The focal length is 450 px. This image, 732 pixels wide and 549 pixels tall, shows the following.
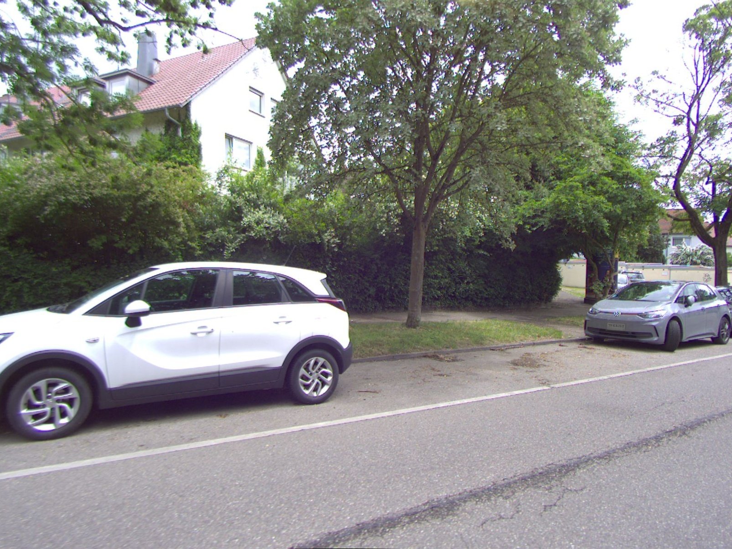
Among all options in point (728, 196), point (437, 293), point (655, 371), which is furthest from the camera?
point (728, 196)

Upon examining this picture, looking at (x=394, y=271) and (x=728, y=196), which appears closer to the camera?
(x=394, y=271)

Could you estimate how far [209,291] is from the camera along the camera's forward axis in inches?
183

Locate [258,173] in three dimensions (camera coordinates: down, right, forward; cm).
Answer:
(-278, -309, 1280)

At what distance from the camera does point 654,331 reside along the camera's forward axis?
999 cm

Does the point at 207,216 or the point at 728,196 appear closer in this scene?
the point at 207,216

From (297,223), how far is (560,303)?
13.3 metres

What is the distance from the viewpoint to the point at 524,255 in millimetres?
18563

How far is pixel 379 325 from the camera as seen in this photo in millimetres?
9808

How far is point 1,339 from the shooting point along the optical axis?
12.2ft

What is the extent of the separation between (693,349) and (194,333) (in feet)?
34.2

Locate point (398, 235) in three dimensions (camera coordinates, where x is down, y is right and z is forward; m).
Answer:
(-1.14, 0.98, 13.94)

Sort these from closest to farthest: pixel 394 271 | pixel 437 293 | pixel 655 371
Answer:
pixel 655 371, pixel 394 271, pixel 437 293

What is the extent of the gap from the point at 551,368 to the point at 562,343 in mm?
3102

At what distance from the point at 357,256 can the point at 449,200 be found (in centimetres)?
313

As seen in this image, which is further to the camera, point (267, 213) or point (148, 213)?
point (267, 213)

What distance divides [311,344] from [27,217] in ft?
25.6

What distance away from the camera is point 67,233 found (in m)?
10.1

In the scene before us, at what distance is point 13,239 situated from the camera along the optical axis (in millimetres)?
9113

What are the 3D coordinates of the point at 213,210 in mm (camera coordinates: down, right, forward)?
(-1652, -4076, 11920)

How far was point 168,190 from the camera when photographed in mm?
10198

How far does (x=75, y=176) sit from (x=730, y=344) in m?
15.1

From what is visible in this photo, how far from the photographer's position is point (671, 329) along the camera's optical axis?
10087mm
